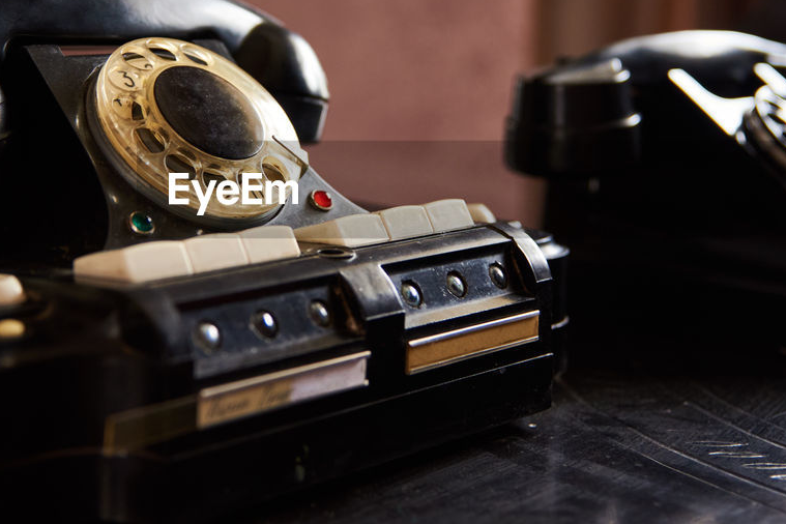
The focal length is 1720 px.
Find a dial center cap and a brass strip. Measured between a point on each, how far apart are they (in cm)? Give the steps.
Dial center cap: at (208, 112), depth: about 61.1 cm
Brass strip: at (231, 401), depth: about 51.2 cm
Difference across the image: about 9.1 cm
Depth difference = 61.1 - 51.2 = 9.9 cm
Total distance = sqrt(difference across the image^2 + depth difference^2) = sqrt(9.1^2 + 9.9^2) = 13.4 cm
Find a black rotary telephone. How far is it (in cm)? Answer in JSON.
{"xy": [729, 202], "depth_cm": 75.8}
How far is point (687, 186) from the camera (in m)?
0.773
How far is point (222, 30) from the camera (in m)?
0.689
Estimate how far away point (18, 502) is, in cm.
48.9
